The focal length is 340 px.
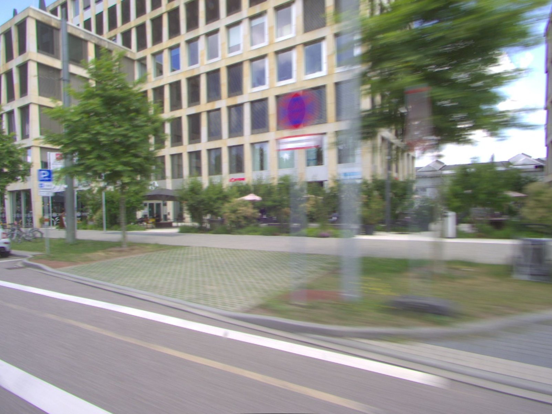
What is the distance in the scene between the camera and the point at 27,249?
47.6 ft

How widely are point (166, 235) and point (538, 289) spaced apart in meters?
17.2

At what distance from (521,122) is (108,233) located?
70.9 ft

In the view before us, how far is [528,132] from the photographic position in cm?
684

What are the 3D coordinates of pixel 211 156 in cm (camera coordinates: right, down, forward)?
(-663, -499, 3472)

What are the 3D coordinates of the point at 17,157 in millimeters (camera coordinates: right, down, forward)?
(-16124, -2943, 21165)

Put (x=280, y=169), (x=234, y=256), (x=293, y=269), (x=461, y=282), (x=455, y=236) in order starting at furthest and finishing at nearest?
(x=280, y=169)
(x=455, y=236)
(x=234, y=256)
(x=293, y=269)
(x=461, y=282)

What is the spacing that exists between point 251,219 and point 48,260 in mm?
9986

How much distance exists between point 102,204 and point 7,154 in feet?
24.4

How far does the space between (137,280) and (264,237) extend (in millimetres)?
9295

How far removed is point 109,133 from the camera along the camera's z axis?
12.4 meters

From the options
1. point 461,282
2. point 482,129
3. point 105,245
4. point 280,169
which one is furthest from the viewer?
point 280,169

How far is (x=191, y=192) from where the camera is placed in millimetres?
20273

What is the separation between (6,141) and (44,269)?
15.5m

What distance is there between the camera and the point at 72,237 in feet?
55.2

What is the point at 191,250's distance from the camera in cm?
1277

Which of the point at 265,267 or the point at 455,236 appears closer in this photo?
the point at 265,267

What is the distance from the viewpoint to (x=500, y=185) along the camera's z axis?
14.6 m

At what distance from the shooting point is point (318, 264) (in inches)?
369

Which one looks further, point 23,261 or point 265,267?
point 23,261

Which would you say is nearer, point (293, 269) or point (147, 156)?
point (293, 269)

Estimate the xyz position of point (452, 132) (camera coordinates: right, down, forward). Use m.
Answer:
(3.90, -1.57, 7.51)

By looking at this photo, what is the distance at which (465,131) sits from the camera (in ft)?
24.3
